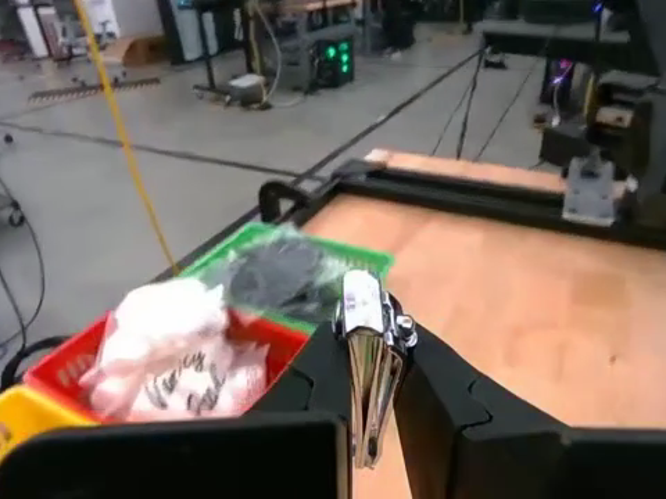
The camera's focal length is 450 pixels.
Of point [637, 244] and point [117, 226], the lower depth value goes to point [637, 244].
Seen from the camera, point [71, 119] lies at a depth of 14 ft.
Comparing point [18, 132] and point [96, 187], the more distant object is point [18, 132].
The estimated depth of point [70, 162] from the camera is 11 ft.
As the crow flies, point [96, 187] to point [71, 119] is 6 ft.
